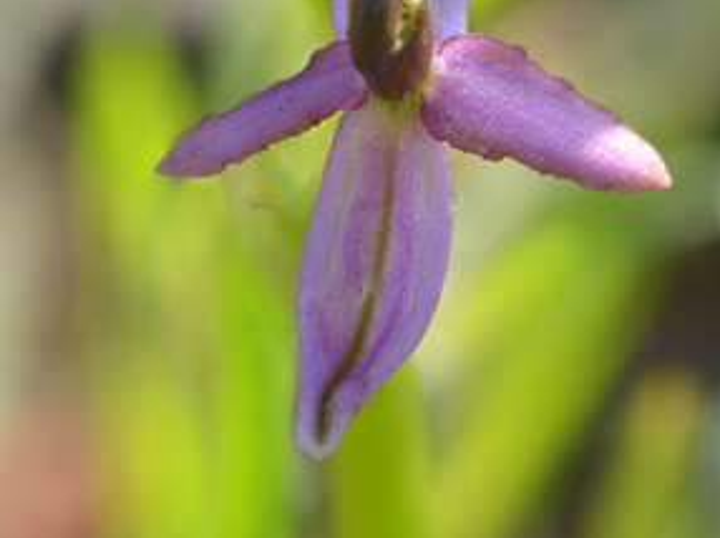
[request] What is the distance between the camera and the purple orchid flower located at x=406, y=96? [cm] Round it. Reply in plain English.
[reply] Somewhere near 8cm.
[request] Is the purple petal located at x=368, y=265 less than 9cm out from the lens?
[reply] Yes.
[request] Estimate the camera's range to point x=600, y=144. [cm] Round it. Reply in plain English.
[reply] Point x=600, y=144 sits about 7cm away.
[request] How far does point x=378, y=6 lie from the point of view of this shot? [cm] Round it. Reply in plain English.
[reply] Looks like 7cm.
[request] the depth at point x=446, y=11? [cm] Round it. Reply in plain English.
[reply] Depth: 8cm.
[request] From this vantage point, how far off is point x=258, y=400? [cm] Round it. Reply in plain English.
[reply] 10cm.
